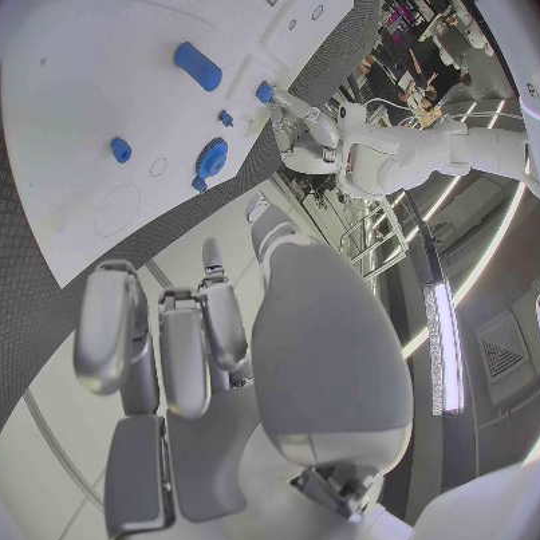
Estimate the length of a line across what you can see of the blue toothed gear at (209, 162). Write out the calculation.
Physical size ≈ 7.9 cm
Edges: (193, 187), (224, 141)
Size in the image = √((224 − 193)² + (187 − 141)²) = 55 px
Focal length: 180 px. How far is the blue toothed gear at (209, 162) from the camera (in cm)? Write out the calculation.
Distance = focal length × physical size / size in the image = 180 × 7.9 / 55 = 25.9 cm
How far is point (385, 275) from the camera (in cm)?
265.2
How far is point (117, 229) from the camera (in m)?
0.187
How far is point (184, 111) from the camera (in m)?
0.151
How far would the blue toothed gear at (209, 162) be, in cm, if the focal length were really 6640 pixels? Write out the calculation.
Distance = focal length × physical size / size in the image = 6640 × 7.9 / 55 = 953.7 cm
